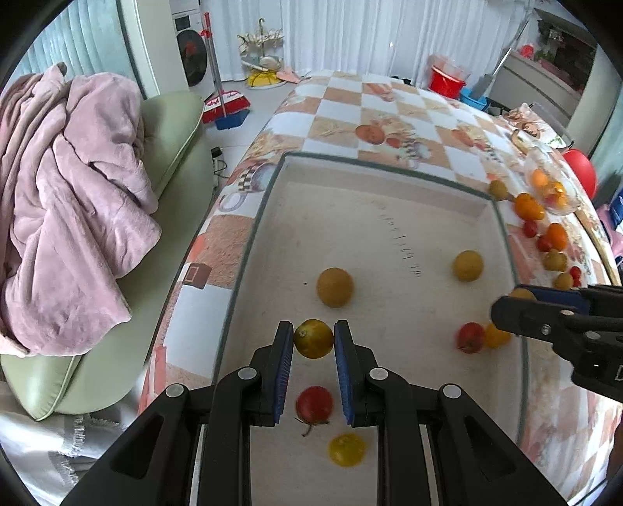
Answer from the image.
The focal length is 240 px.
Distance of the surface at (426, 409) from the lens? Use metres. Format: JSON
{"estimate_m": 0.061}
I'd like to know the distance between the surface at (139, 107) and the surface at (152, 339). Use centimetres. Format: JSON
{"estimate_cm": 57.2}
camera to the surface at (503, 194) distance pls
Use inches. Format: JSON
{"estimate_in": 8.5}
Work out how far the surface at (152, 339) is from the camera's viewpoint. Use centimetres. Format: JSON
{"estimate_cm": 51.0}
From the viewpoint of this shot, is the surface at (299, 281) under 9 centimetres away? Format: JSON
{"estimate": false}
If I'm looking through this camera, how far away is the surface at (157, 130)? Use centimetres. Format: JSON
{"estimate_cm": 45.3}
